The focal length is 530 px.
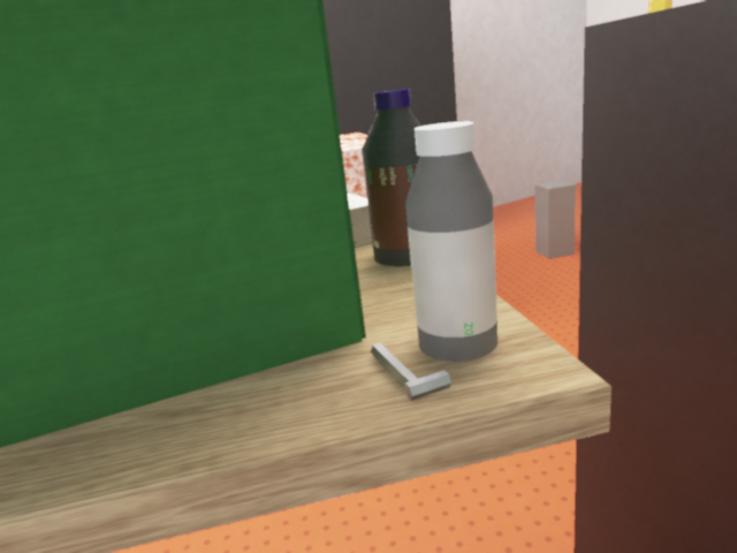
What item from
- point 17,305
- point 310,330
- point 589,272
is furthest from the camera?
point 589,272

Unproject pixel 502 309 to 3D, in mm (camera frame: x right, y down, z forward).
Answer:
(88, 22, 350)

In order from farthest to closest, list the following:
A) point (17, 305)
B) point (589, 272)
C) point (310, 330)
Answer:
1. point (589, 272)
2. point (310, 330)
3. point (17, 305)

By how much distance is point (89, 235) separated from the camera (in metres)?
0.254

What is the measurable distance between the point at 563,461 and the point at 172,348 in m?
1.254

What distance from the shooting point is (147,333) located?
0.277 metres

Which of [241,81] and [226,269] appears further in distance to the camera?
[226,269]

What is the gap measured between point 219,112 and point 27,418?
18.1 centimetres

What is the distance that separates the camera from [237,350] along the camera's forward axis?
0.299 meters

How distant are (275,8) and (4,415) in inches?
9.44

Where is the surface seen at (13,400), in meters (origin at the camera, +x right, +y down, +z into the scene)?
(-0.175, 0.061, 0.261)

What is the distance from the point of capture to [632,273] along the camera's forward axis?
72.8cm

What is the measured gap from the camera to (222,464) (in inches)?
9.14

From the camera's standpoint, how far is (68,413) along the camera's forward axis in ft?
0.894

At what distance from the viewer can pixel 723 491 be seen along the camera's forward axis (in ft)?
2.078

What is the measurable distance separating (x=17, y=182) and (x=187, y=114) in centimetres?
8.0

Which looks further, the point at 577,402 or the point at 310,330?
the point at 310,330

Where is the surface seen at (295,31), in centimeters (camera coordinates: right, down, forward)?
(-3.6, -12.2, 26.5)

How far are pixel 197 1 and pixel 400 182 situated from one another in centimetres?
21.8

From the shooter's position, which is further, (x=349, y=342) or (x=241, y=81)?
(x=349, y=342)

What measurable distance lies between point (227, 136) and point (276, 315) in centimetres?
10.1

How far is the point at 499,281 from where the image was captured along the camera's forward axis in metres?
2.469

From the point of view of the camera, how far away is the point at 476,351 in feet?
0.956
